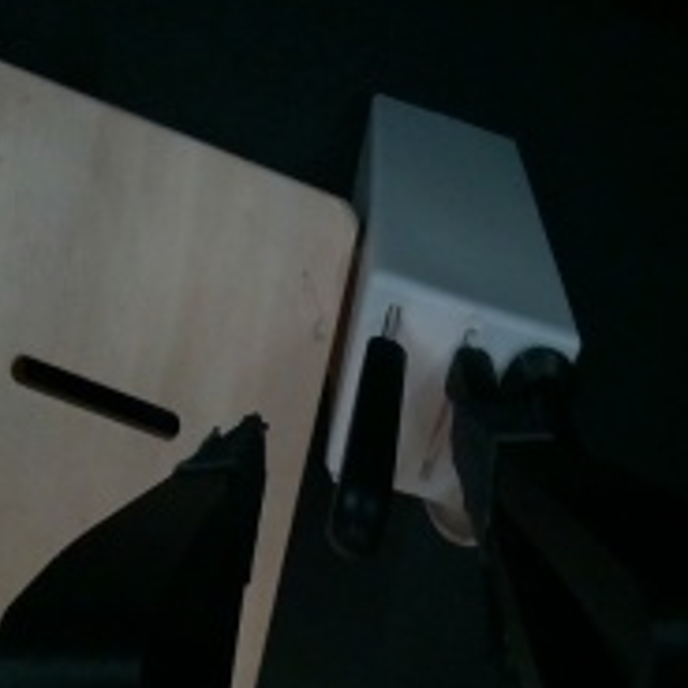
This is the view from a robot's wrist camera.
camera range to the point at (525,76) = 12.6 inches
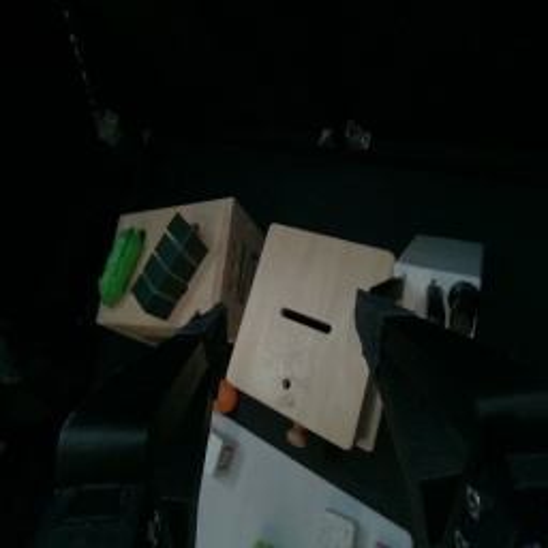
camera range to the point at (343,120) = 19.6 inches
